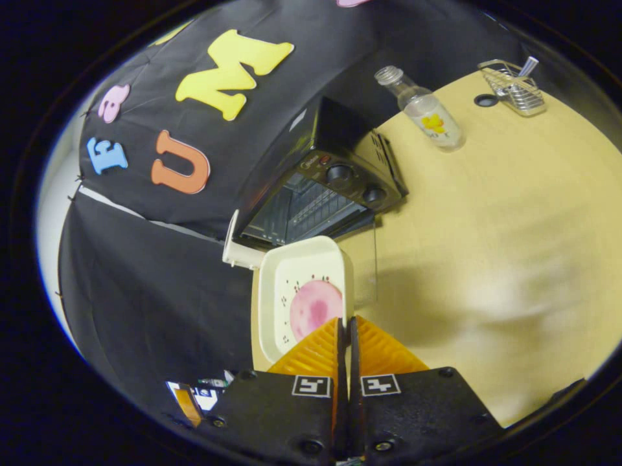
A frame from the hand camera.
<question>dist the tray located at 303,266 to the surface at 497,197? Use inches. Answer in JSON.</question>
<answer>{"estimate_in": 10.8}</answer>
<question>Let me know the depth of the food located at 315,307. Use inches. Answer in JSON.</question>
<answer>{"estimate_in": 6.9}</answer>
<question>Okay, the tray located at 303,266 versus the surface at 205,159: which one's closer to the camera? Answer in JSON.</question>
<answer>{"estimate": "tray located at 303,266"}</answer>
